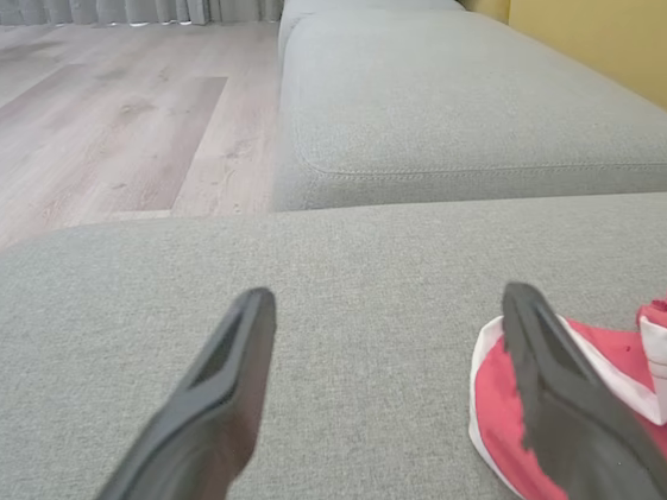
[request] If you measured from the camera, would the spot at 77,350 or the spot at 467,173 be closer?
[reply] The spot at 77,350.
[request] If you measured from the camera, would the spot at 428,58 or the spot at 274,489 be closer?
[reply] The spot at 274,489.
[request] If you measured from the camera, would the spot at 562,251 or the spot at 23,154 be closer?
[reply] The spot at 562,251.
